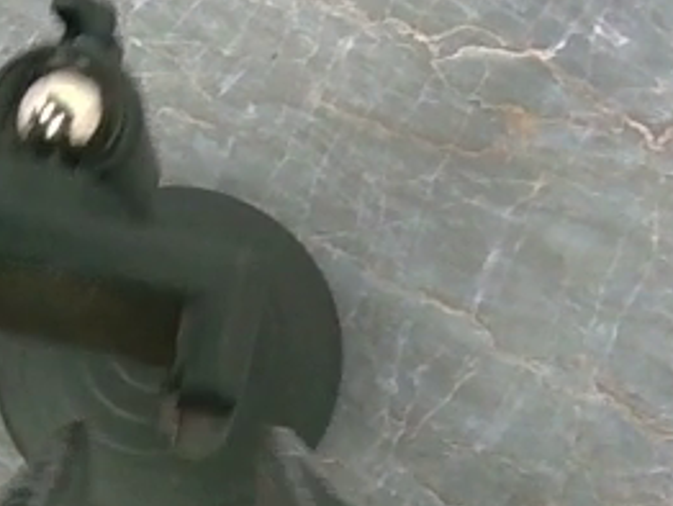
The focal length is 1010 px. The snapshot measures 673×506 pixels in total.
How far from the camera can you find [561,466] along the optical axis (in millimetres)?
321

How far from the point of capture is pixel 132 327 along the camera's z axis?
143 millimetres

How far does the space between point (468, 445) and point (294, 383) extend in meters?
0.059

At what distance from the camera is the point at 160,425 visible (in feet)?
0.996

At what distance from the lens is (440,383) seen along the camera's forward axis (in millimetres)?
328

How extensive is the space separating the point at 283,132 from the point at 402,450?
0.117 m

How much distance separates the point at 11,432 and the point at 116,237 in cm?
19.5

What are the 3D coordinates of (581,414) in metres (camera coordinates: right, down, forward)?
(0.076, 0.051, 0.327)

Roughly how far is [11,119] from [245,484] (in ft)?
0.568

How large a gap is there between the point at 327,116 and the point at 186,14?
66 mm

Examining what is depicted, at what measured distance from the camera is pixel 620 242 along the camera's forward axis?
34.7 centimetres

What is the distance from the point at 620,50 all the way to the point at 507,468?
0.153 metres

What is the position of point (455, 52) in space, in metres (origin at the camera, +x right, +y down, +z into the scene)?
(0.040, -0.070, 0.368)

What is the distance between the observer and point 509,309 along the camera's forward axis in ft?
1.106

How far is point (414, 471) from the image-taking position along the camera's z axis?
318mm

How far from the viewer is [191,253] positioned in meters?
0.141

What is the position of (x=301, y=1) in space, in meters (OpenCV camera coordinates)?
(-0.014, -0.091, 0.372)

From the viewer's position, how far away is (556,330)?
0.336 m
